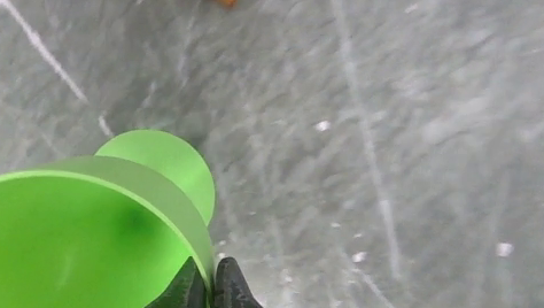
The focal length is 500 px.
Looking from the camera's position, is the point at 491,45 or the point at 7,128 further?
the point at 491,45

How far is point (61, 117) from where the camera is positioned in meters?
0.32

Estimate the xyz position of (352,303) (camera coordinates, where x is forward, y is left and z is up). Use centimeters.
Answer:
(34.7, -5.7, -10.6)

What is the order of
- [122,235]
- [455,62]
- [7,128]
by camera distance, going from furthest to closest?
[455,62] → [7,128] → [122,235]

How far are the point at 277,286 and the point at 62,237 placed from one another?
19.8 cm

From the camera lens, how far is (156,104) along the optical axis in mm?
326

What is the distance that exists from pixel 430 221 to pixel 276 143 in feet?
0.40

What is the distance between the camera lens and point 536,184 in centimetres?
36.2

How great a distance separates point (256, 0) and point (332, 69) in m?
0.07

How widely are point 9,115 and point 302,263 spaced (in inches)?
8.61

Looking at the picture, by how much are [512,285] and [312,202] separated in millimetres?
160

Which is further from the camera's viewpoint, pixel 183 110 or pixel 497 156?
pixel 497 156

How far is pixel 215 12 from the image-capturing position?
1.082 feet

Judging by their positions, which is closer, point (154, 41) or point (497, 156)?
point (154, 41)

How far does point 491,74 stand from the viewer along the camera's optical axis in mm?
355

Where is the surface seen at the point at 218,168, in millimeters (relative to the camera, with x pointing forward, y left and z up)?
(333, 36, -10)

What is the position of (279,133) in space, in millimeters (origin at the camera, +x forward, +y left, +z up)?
(337, -4, 13)

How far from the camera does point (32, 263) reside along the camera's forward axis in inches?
6.16

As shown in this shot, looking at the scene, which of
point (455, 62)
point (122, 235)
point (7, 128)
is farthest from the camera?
point (455, 62)

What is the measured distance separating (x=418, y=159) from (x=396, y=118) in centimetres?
3.2

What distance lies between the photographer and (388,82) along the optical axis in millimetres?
346

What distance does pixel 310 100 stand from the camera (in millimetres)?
339

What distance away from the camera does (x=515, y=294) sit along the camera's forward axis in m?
0.36
